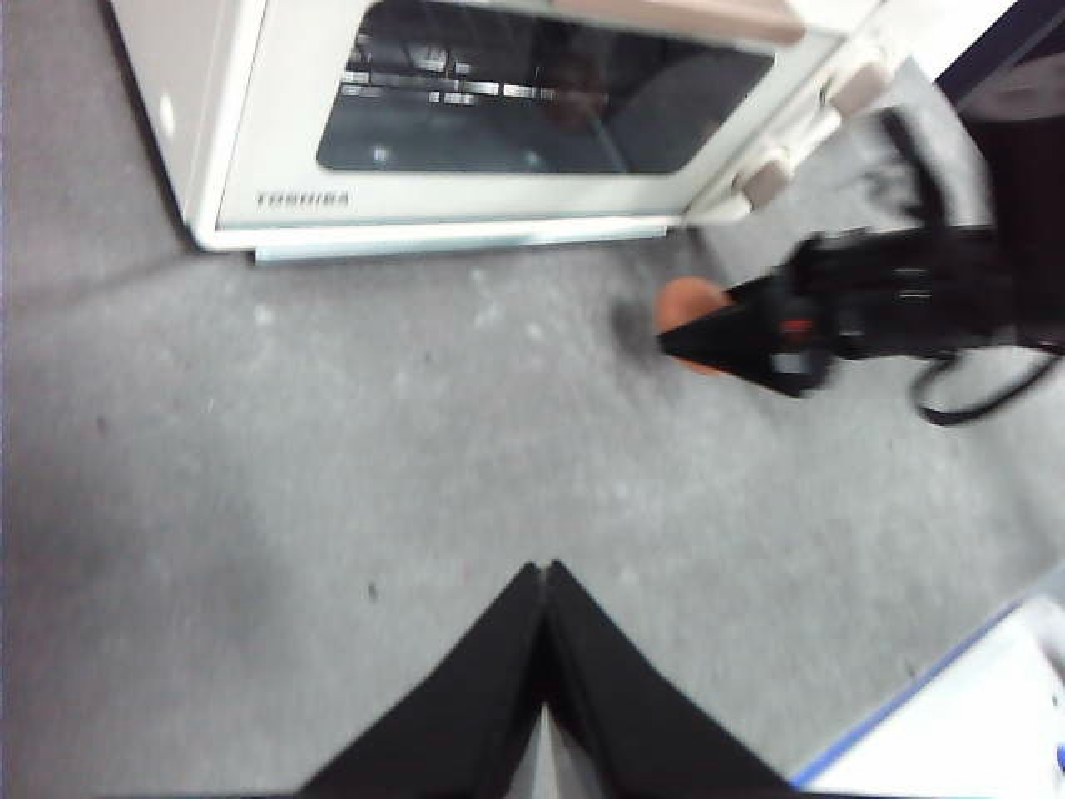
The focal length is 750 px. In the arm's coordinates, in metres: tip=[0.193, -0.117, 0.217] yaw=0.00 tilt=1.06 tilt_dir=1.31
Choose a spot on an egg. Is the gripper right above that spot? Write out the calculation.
Egg: at (686, 307)
Where the gripper would land: (306, 796)
Error right in the picture ≈ 0.165 m
Error up in the picture ≈ 0.265 m
Picture right, in the arm's axes = (cos(yaw), sin(yaw)) = (cos(0.00), sin(0.00)) = (1.000, 0.000)
Picture up, in the arm's axes = (-sin(yaw), cos(yaw)) = (0.000, 1.000)
Move = error right × picture right + error up × picture up = 0.165 × (1.000, 0.000) + 0.265 × (0.000, 1.000) = (0.165, 0.265) m
Goal = tip + move = (0.193, -0.117) + (0.165, 0.265) = (0.358, 0.148) m
Distance to move = √(0.165² + 0.265²) = 0.312 m
Lined up (within 0.02 m)? 0.312 ≥ 0.02, so no
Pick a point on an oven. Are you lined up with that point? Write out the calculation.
Oven: at (302, 167)
Where the gripper would land: (306, 796)
Error right in the picture ≈ -0.059 m
Error up in the picture ≈ 0.213 m
Picture right, in the arm's axes = (cos(yaw), sin(yaw)) = (cos(0.00), sin(0.00)) = (1.000, 0.000)
Picture up, in the arm's axes = (-sin(yaw), cos(yaw)) = (0.000, 1.000)
Move = error right × picture right + error up × picture up = -0.059 × (1.000, 0.000) + 0.213 × (0.000, 1.000) = (-0.059, 0.213) m
Goal = tip + move = (0.193, -0.117) + (-0.059, 0.213) = (0.134, 0.096) m
Distance to move = √((-0.059)² + 0.213²) = 0.221 m
Lined up (within 0.02 m)? 0.221 ≥ 0.02, so no
